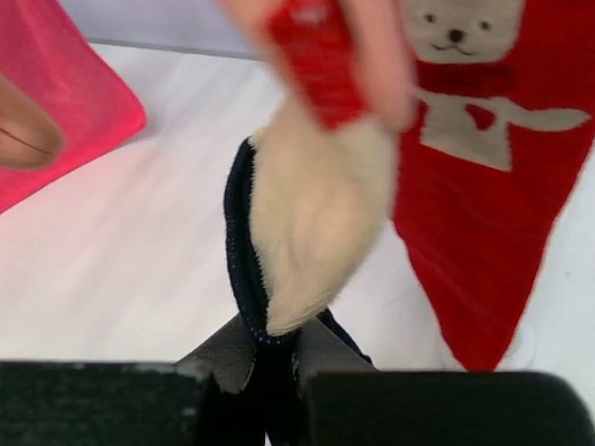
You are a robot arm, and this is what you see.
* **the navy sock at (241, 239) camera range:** 3.9 in.
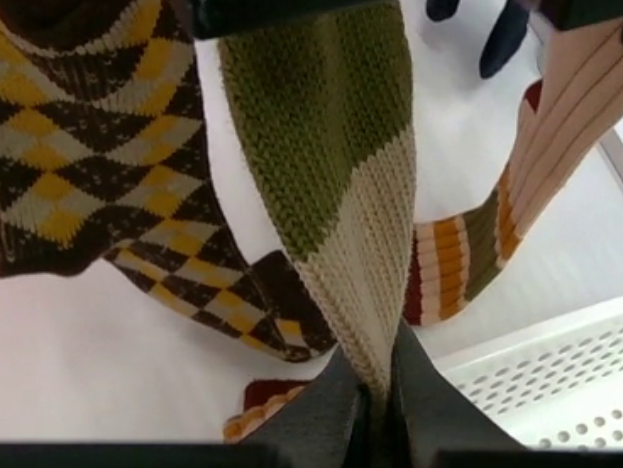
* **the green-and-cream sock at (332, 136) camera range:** 3.8 in.
